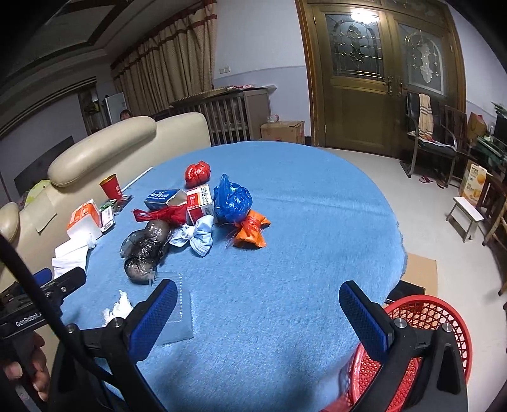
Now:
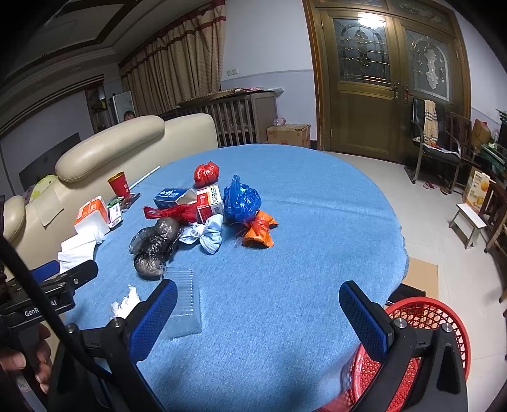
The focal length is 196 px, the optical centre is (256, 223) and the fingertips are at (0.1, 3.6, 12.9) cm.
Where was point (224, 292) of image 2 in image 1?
[215, 296]
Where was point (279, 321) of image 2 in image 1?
[272, 325]
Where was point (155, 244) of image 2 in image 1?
[145, 248]
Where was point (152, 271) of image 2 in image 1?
[142, 276]
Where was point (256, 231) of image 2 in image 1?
[247, 231]
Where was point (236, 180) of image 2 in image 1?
[225, 180]
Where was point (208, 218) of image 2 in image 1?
[198, 219]
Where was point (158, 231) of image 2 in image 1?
[147, 234]
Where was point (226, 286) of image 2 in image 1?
[217, 289]
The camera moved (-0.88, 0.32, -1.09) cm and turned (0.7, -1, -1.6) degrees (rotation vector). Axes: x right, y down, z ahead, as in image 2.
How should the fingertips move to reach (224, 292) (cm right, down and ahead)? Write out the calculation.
In image 1: (215, 296)
Lens distortion: small
Without the rotation = (215, 296) rotated by (-0.7, 1, 1.6) degrees = (216, 297)
Shift in x = 216 - 224 = -8 px, too small to triangulate
Estimated depth ≈ 24.6 cm
Right of the camera ≈ -4.3 cm
Down from the camera ≈ 9.2 cm
From the fingertips = (right, down, depth) - fingertips = (-4.3, 9.2, 24.6) - (0.1, 3.6, 12.9) = (-4.4, 5.6, 11.7) cm
Between the fingers? no
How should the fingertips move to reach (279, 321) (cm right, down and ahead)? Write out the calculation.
In image 1: (272, 325)
Lens distortion: too large to triangulate
Estimated depth ≈ 20.5 cm
Right of the camera ≈ 2.7 cm
Down from the camera ≈ 11.3 cm
From the fingertips = (right, down, depth) - fingertips = (2.7, 11.3, 20.5) - (0.1, 3.6, 12.9) = (2.6, 7.7, 7.6) cm
Between the fingers? no
